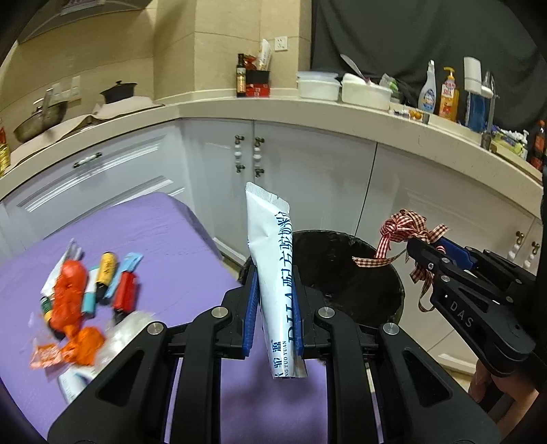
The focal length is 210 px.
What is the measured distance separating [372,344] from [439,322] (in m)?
0.619

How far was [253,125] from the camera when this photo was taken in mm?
548

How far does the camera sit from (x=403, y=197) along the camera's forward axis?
1.286 ft

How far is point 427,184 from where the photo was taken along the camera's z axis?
34.1cm

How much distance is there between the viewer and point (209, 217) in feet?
3.075

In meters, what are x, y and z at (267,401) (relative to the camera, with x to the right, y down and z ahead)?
(-0.006, 0.141, 0.120)

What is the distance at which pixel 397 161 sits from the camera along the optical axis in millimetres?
367

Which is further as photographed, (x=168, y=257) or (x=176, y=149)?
(x=176, y=149)

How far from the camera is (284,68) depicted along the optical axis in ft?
2.988

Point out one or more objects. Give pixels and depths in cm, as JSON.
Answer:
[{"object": "purple tabletop", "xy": [164, 245], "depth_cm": 26.6}]

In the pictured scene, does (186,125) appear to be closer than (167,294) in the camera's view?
No

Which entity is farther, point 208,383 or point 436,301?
point 436,301

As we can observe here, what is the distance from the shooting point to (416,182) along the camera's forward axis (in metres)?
0.357

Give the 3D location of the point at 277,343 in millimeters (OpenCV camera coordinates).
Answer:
(1, 57, 87)

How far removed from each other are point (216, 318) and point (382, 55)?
3.623 feet

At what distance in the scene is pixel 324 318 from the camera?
7.6 cm

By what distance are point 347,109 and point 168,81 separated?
1.032 metres

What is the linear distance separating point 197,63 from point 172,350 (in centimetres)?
104.4
